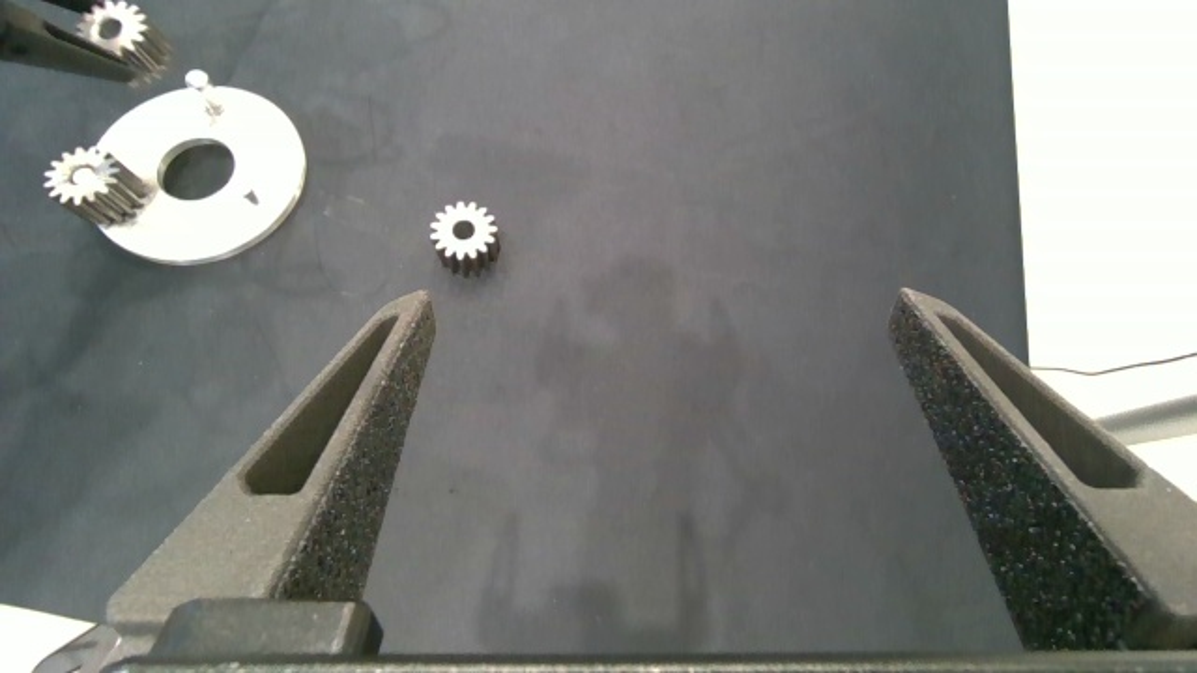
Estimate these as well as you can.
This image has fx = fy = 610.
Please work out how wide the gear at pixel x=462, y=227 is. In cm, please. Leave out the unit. 4.0
